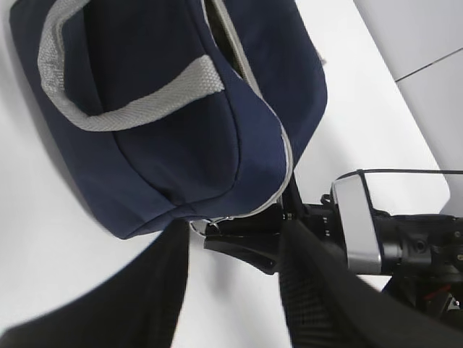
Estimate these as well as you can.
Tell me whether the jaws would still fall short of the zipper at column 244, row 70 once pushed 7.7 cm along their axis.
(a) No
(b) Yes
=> (b) Yes
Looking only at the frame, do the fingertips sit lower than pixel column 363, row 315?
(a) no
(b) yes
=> (a) no
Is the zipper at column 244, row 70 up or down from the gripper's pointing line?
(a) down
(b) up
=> (b) up
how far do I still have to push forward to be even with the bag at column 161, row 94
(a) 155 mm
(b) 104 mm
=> (b) 104 mm
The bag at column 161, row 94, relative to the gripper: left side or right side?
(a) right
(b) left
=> (b) left
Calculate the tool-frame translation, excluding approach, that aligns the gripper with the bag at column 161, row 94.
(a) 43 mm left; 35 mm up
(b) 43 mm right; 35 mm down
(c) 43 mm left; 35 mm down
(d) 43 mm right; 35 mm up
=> (a) 43 mm left; 35 mm up
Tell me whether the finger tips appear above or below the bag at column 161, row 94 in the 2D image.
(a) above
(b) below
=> (b) below
